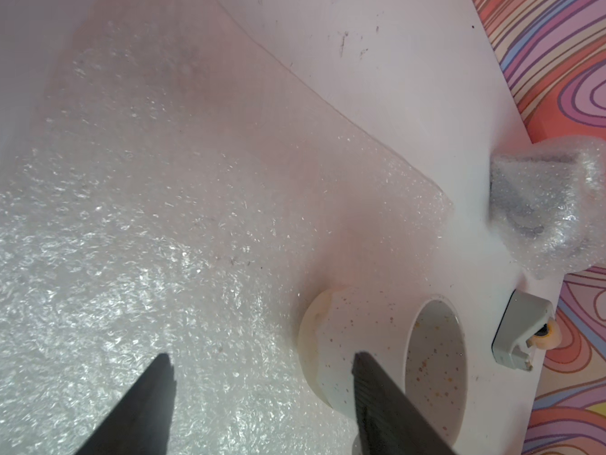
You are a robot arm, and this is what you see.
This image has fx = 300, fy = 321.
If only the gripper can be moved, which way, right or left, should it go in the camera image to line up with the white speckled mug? right
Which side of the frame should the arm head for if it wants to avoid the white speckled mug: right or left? left
